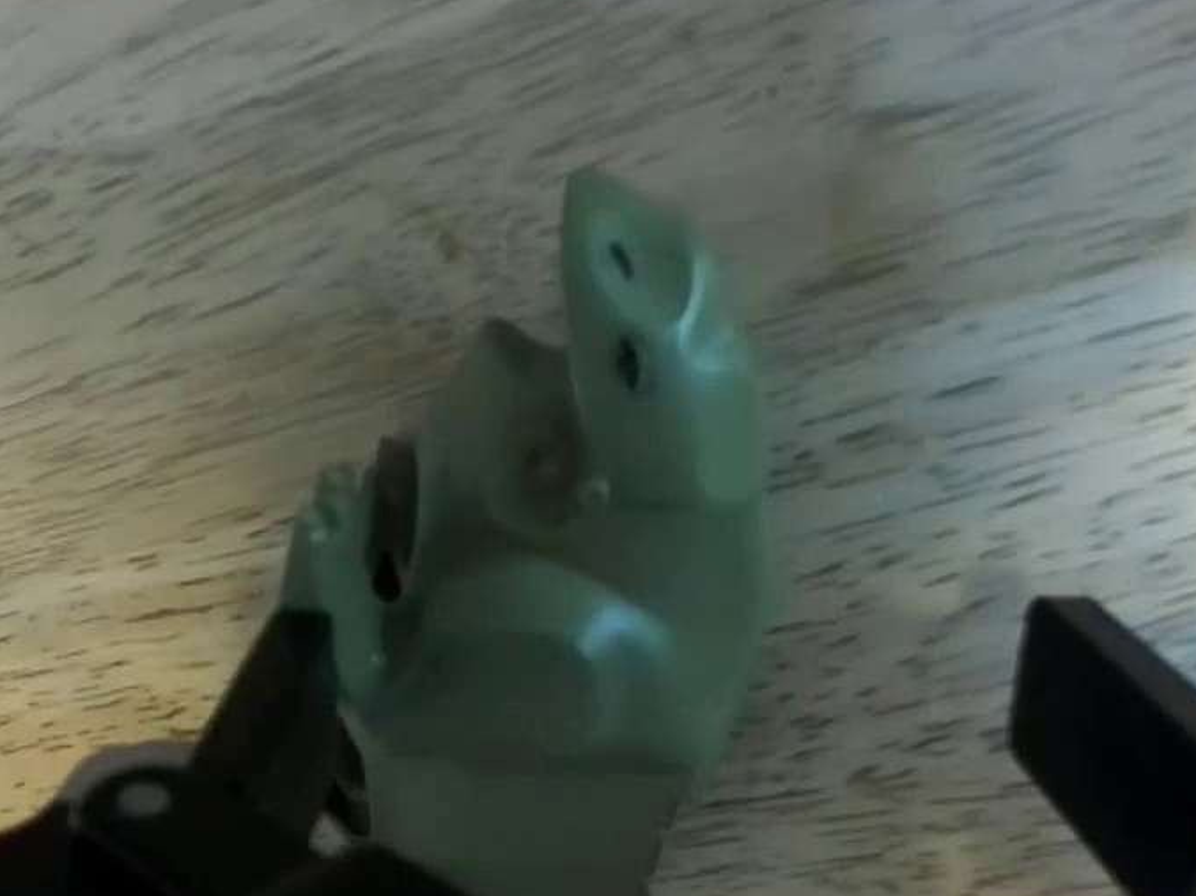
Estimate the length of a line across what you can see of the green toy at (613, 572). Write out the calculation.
Physical size ~ 5.3 cm
Opposite edges: (371, 468), (760, 636)
Size in the image = sqrt((760 - 371)**2 + (636 - 468)**2) = 424 px
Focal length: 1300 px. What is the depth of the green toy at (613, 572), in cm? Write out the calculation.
Distance = focal length * physical size / size in the image = 1300 * 5.3 / 424 = 16.2 cm
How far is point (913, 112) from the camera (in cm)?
16.0
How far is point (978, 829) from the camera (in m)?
0.190
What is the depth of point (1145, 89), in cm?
15.2
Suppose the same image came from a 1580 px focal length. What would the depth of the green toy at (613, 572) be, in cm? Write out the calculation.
Distance = focal length * physical size / size in the image = 1580 * 5.3 / 424 = 19.8 cm
